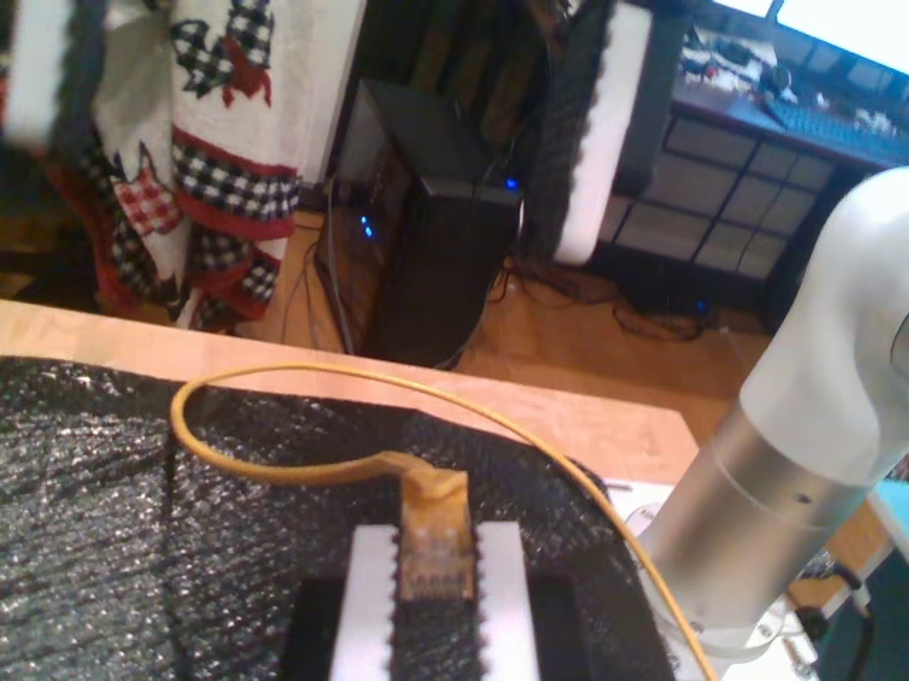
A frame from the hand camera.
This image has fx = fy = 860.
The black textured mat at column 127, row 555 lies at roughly 391 millimetres from the camera.
